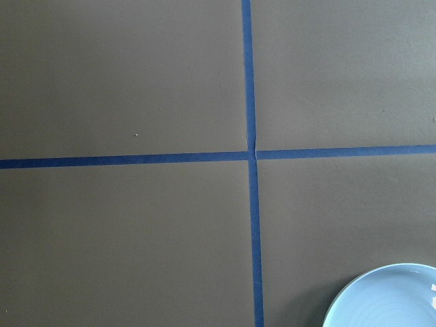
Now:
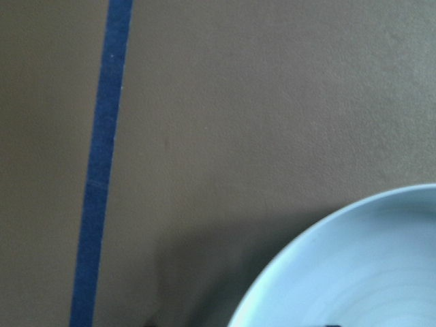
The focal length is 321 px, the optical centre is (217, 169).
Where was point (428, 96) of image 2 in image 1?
[383, 222]
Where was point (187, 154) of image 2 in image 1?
[288, 264]
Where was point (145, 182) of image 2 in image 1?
[273, 278]
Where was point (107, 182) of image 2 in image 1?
[258, 280]
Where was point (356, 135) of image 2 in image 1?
[355, 243]
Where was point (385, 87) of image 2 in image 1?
[364, 222]
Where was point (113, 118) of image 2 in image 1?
[257, 255]
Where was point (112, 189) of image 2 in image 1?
[261, 283]
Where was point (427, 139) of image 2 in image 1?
[386, 239]
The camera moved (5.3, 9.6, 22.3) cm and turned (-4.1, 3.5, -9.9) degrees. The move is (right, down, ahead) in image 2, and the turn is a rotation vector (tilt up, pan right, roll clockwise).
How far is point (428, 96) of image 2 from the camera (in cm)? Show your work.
Same point in image 1: (383, 222)
Lens distortion: small
With the camera's turn undone = (383, 222) rotated by (4.1, -3.5, 9.9) degrees = (348, 223)
Disparity in y = 223 - 96 = 127 px
Pixels from centre = 223 - 169 = 54 px
Depth = (focal length * move down - pixels from centre * move ahead) / disparity = (321 * 9.6 - 54 * 22.3) / 127 = (3081.6 - 1204.2) / 127 = 1877.4 / 127 = 14.8 cm
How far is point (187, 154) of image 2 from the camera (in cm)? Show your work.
Same point in image 1: (288, 264)
Lens distortion: small
With the camera's turn undone = (288, 264) rotated by (4.1, -3.5, 9.9) degrees = (252, 248)
Disparity in y = 248 - 154 = 94 px
Pixels from centre = 248 - 169 = 79 px
Depth = (focal length * move down - pixels from centre * move ahead) / disparity = (321 * 9.6 - 79 * 22.3) / 94 = (3081.6 - 1761.7) / 94 = 1319.9 / 94 = 14.0 cm
